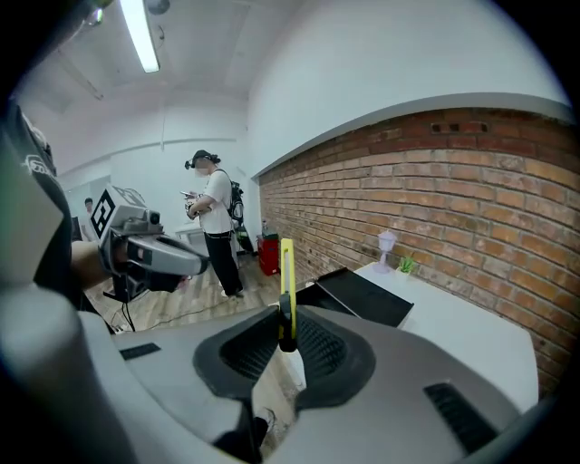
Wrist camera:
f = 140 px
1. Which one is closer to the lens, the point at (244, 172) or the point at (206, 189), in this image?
The point at (206, 189)
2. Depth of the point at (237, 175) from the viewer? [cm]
202 centimetres
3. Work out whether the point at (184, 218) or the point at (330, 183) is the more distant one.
The point at (184, 218)
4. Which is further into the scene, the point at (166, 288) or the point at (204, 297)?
The point at (204, 297)
